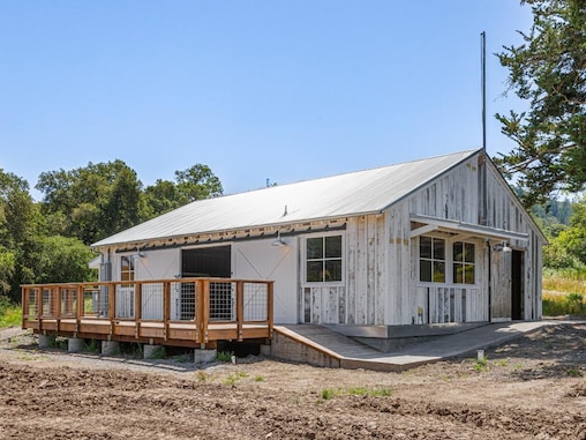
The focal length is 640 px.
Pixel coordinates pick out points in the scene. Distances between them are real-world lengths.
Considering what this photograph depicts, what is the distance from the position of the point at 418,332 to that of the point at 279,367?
3469 mm

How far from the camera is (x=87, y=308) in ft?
69.2

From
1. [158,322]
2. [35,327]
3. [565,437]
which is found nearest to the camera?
[565,437]

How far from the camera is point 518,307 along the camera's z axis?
56.1ft

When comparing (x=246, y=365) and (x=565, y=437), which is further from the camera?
(x=246, y=365)

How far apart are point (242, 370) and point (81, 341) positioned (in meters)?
6.13

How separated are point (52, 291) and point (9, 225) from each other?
18.4 metres

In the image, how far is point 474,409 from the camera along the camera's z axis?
6.48 meters

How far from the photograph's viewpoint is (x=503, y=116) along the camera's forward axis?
1894cm

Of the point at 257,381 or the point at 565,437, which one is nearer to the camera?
the point at 565,437

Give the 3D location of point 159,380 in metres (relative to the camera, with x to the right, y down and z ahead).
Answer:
(-1.92, 2.31, 9.38)

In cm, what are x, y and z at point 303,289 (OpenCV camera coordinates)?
(24, 148, 1380)

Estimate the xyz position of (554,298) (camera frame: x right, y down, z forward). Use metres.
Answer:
(9.25, 2.78, 22.41)

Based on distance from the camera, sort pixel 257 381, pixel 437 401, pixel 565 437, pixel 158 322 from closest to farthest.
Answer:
pixel 565 437 → pixel 437 401 → pixel 257 381 → pixel 158 322

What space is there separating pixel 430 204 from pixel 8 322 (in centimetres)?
1711

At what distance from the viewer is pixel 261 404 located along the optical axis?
7.27 meters

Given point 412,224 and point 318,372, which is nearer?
point 318,372

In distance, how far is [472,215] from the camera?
15148mm

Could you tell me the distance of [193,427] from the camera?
20.4 feet

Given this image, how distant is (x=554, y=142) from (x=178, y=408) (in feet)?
49.0

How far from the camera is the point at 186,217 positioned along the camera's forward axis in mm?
19479

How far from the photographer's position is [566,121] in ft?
52.4

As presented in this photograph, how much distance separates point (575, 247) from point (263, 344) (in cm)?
4042
